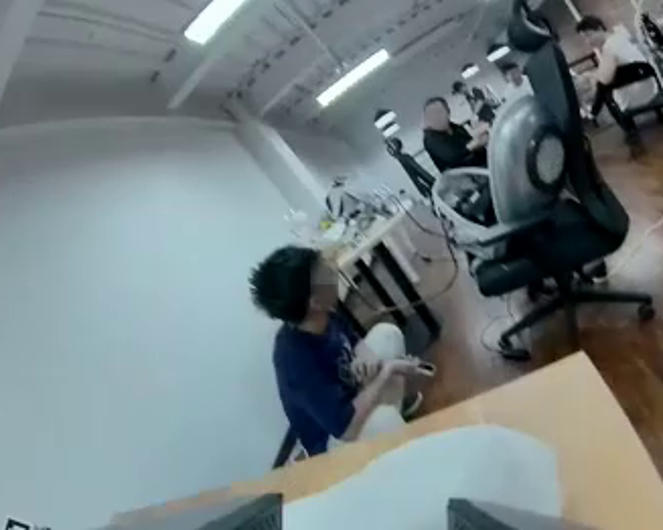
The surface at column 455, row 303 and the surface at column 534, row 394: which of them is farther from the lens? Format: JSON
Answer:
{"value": "surface at column 455, row 303"}
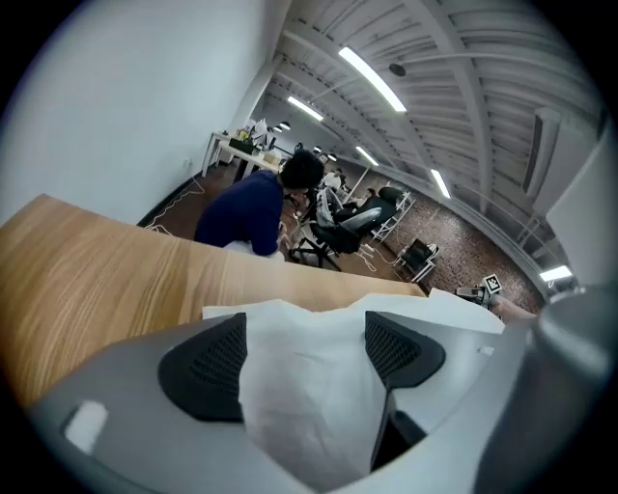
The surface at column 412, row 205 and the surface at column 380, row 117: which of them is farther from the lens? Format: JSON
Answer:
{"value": "surface at column 412, row 205"}
